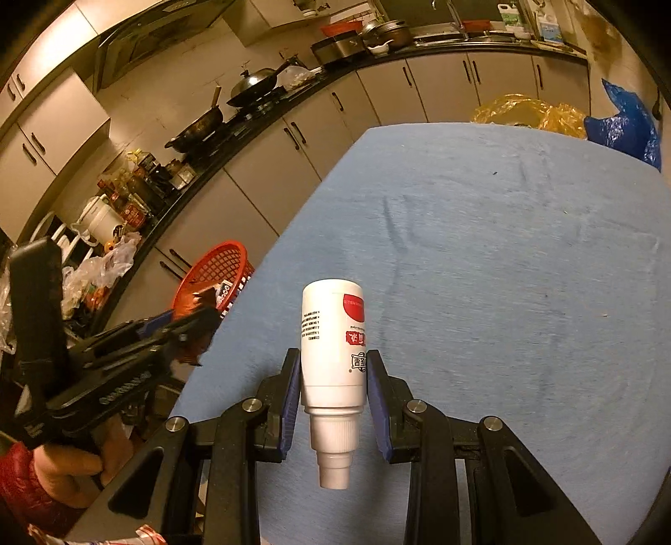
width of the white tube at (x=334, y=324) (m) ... 0.027
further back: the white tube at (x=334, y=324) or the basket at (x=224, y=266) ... basket
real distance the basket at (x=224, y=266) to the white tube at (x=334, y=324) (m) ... 0.472
